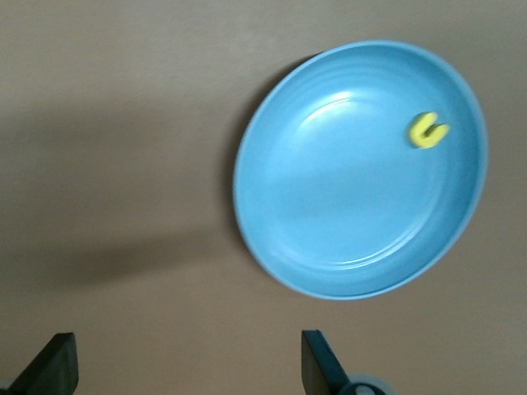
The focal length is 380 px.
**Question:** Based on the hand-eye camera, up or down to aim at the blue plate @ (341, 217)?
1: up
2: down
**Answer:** 1: up

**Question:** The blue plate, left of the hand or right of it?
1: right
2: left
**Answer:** 1: right

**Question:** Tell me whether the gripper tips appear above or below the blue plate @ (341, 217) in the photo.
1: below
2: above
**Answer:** 1: below

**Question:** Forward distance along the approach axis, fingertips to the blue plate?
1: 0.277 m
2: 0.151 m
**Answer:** 2: 0.151 m

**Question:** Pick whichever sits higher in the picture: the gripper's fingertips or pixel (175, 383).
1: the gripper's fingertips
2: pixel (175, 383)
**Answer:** 1: the gripper's fingertips

